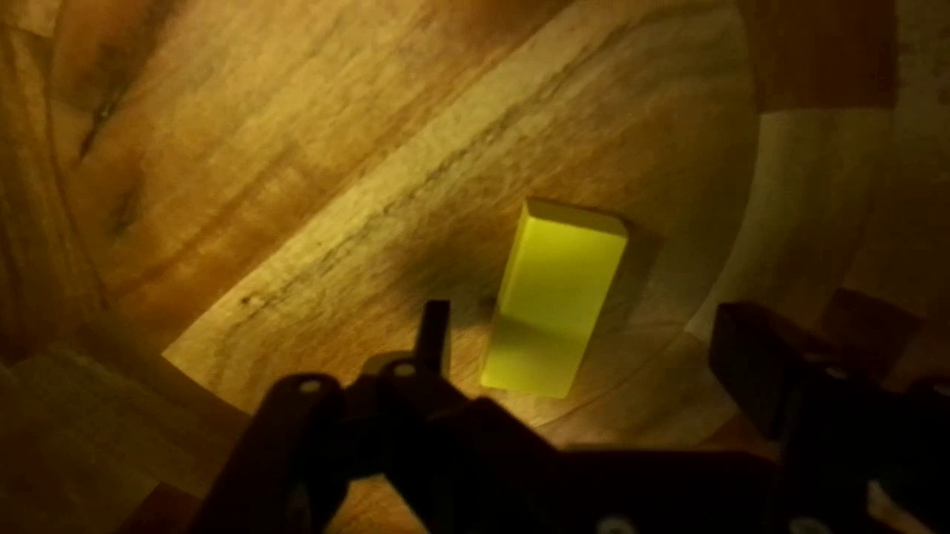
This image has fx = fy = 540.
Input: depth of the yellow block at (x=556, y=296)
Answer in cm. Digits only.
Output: 16
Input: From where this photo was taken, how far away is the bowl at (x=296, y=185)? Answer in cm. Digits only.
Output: 15
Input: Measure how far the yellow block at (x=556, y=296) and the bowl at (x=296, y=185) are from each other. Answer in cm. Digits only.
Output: 8
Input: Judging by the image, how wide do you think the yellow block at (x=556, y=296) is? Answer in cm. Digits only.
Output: 3
